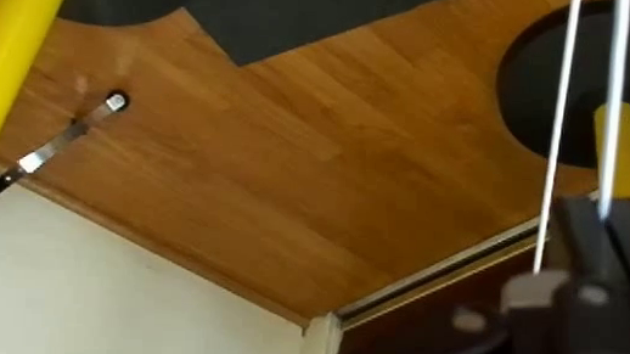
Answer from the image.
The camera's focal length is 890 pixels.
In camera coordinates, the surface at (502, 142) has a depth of 148 cm.
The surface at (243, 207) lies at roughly 175 cm from the camera.
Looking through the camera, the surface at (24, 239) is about 174 cm away.
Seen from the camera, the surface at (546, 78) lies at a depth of 131 cm.
